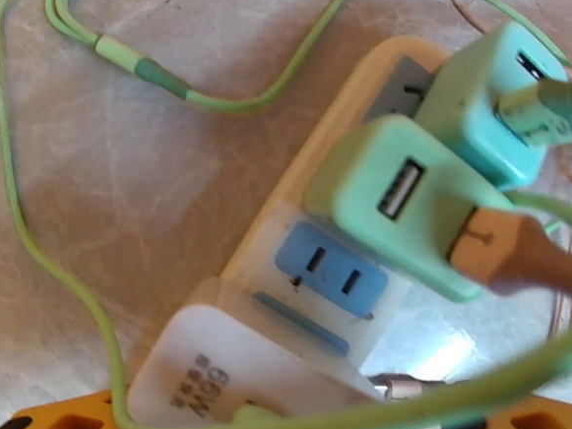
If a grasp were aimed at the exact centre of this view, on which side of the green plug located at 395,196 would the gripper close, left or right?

Left.

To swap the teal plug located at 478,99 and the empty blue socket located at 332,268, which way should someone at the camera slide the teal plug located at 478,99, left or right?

Left.

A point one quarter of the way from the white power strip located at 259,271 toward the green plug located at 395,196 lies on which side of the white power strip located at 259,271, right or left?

Right.

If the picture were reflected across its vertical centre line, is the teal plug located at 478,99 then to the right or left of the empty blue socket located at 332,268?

Left.

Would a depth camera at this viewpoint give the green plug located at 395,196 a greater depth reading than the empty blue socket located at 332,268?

No.

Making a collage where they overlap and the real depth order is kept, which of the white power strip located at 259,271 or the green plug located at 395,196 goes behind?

The white power strip.

